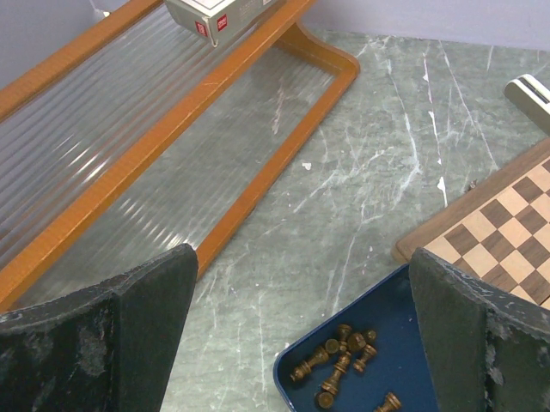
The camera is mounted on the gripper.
Prompt: How far to the left or right of where the gripper is pointing is the white carton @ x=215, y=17 in metres? Roughly is fine.
Response: 0.09 to the left

Prompt: How far ahead along the tool axis is the white carton from the TCP in metres? Roughly is fine.
Response: 0.26

Prompt: How far away is the dark brown pawn @ x=319, y=358 from the hand's fingertips in metres? Roughly is fine.
Response: 0.25

